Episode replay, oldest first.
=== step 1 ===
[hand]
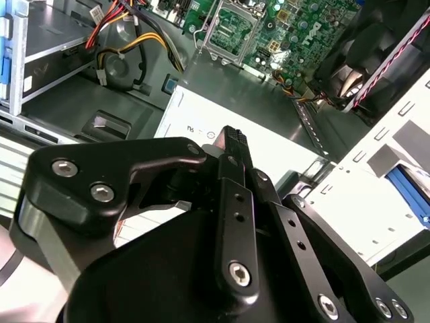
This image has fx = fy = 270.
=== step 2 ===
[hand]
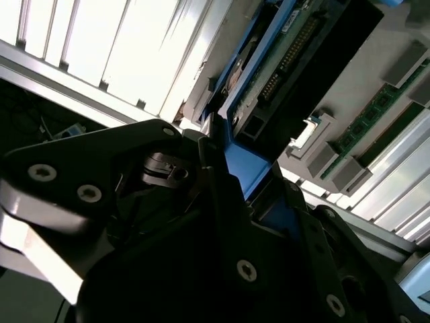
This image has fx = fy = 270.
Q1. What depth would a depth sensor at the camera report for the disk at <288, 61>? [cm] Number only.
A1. 10.1

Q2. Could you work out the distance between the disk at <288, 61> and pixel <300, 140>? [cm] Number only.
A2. 17.5

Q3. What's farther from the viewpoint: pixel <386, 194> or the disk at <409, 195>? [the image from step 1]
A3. pixel <386, 194>

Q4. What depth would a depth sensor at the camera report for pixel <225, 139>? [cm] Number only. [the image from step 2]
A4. 12.9

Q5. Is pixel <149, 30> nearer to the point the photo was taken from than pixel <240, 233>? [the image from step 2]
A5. Nope.

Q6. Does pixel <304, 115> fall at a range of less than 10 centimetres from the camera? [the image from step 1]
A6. Nope.

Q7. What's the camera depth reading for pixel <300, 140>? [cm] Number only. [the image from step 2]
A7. 26.5

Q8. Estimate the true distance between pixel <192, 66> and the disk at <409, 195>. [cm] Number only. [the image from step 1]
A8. 30.3

